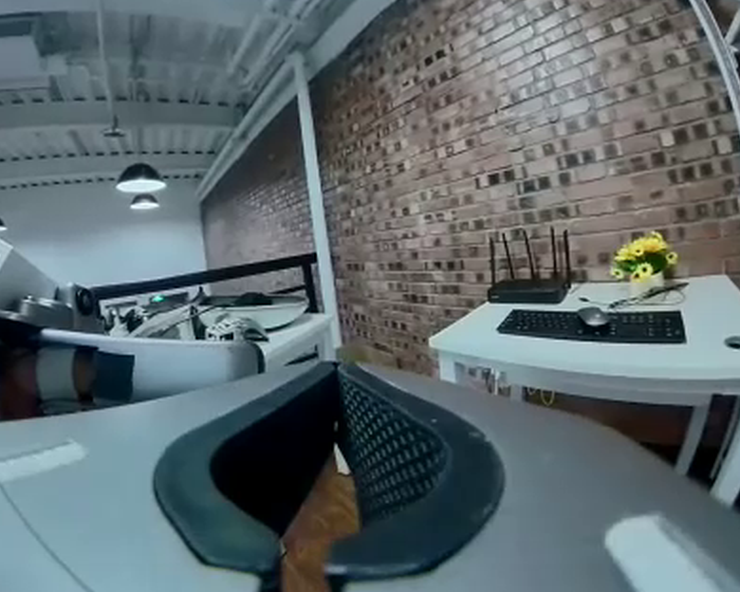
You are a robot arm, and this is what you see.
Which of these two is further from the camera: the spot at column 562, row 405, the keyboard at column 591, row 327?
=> the spot at column 562, row 405
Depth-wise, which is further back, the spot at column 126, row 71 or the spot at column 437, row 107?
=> the spot at column 126, row 71
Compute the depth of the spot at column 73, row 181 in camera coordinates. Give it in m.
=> 2.77 meters
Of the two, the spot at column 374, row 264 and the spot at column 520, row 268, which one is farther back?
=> the spot at column 374, row 264
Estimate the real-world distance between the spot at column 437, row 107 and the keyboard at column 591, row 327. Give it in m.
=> 1.14 meters
